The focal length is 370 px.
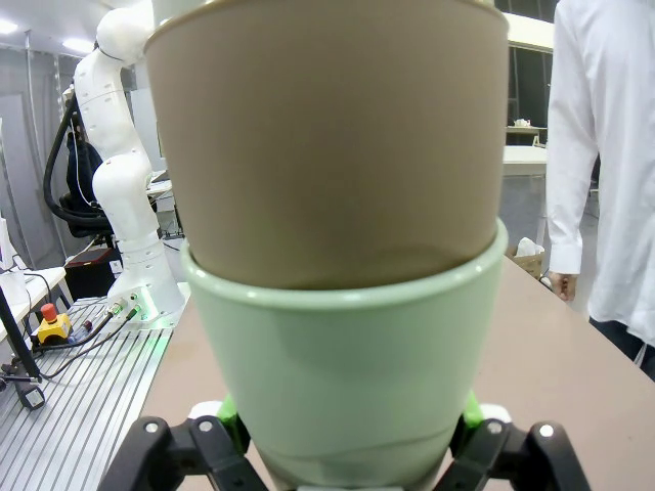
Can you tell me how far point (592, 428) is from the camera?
0.831 ft

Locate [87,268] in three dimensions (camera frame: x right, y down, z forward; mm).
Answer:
(-1395, 77, 1962)

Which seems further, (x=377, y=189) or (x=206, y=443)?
(x=206, y=443)

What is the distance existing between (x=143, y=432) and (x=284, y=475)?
3.9cm

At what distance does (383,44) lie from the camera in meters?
0.043

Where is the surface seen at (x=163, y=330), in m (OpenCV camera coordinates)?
(-0.355, 0.171, 0.792)

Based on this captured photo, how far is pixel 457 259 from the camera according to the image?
6.1 cm

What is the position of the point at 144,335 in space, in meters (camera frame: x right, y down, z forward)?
(-0.398, 0.181, 0.780)

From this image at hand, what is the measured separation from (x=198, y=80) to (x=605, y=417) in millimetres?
399

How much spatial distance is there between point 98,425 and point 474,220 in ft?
2.318

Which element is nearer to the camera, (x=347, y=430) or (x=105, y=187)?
(x=347, y=430)

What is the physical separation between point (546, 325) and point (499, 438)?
41.0 cm

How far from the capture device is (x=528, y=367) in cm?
35.0

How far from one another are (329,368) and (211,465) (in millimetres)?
45

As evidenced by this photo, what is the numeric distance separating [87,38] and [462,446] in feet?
16.273

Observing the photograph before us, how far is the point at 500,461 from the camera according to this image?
3.18 inches

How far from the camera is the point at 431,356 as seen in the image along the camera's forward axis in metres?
0.065

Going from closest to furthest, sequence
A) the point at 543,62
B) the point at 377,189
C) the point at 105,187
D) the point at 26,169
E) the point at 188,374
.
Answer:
the point at 377,189
the point at 188,374
the point at 105,187
the point at 26,169
the point at 543,62

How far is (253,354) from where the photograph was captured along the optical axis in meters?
0.066

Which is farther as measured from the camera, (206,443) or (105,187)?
(105,187)

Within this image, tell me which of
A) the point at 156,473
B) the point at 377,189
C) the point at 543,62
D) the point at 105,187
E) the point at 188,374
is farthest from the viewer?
the point at 543,62

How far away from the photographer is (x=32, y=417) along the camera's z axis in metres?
0.528

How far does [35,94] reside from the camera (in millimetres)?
2991
